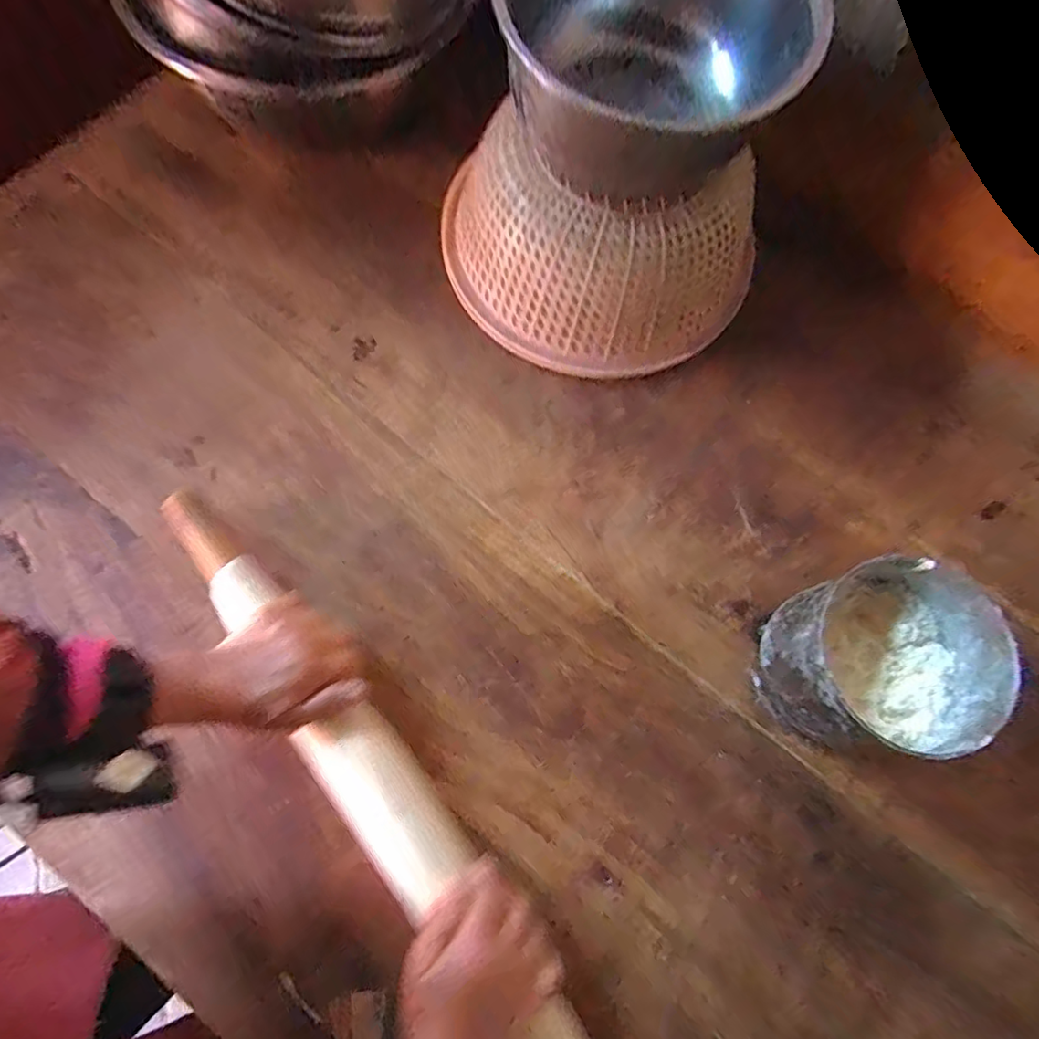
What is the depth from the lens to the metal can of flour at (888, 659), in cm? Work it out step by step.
Opposite edges: (754, 667), (1024, 667)
Actual size across the view: about 20.4 cm
Apparent size = 1024 - 754 = 270 px
Focal length: about 560 px
Distance = focal length * actual size / apparent size = 560 * 20.4 / 270 = 42.3 cm
